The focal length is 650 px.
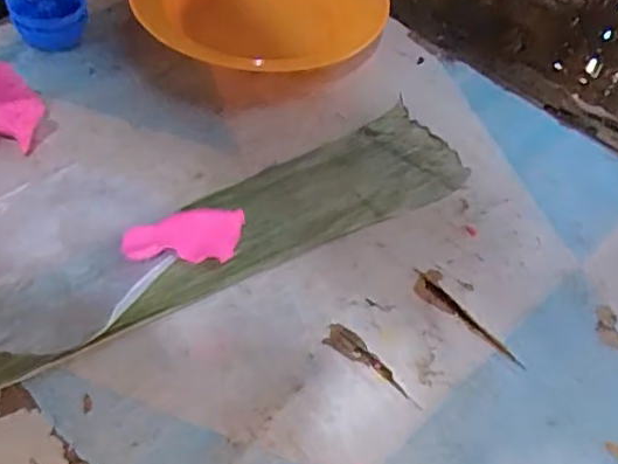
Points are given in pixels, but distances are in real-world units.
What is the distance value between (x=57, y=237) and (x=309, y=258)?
164 mm

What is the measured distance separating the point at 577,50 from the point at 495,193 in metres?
0.323

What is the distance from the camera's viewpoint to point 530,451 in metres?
0.367

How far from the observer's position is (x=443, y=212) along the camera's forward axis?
1.557 ft

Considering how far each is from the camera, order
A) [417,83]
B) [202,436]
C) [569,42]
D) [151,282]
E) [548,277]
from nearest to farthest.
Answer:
[202,436]
[151,282]
[548,277]
[417,83]
[569,42]

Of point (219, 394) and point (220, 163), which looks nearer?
point (219, 394)

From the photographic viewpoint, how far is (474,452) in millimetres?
363

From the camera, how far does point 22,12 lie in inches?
20.29

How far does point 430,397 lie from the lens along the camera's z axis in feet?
1.252

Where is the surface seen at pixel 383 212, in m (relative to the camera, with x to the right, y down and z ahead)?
(0.053, -0.014, 0.470)

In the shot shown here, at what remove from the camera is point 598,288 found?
44.6 cm

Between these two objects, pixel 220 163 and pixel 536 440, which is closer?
pixel 536 440

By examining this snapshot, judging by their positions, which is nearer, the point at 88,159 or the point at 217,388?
the point at 217,388

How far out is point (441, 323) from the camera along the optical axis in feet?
1.362

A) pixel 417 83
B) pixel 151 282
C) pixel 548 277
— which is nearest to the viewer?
pixel 151 282

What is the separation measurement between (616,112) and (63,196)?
59.4 cm

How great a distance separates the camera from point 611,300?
0.440m

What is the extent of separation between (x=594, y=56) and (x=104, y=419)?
0.627 meters

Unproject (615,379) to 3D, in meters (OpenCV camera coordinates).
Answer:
(0.186, 0.090, 0.403)

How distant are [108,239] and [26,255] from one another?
0.050 m

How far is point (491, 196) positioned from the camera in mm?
489

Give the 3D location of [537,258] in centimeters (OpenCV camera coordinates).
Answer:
(15.8, 1.9, 45.6)

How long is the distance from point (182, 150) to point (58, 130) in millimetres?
93
